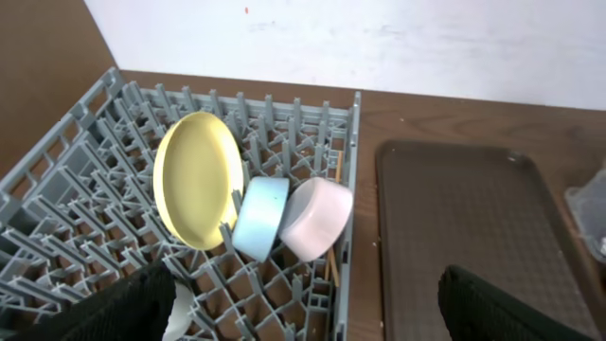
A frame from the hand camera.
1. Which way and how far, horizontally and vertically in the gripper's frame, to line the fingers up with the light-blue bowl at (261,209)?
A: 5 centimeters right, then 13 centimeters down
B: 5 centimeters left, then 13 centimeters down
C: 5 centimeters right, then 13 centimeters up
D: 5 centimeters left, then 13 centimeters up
B: 5 centimeters left, then 13 centimeters down
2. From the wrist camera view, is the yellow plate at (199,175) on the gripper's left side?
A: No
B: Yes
B: Yes
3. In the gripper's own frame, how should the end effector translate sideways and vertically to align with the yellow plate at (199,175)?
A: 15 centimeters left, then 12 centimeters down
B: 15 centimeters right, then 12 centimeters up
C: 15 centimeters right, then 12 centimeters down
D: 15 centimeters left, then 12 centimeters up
A: 15 centimeters left, then 12 centimeters down
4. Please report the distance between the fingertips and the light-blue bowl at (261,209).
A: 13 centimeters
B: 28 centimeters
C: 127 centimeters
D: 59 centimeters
B: 28 centimeters
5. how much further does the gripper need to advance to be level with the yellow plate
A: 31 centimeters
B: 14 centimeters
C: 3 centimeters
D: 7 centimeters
A: 31 centimeters
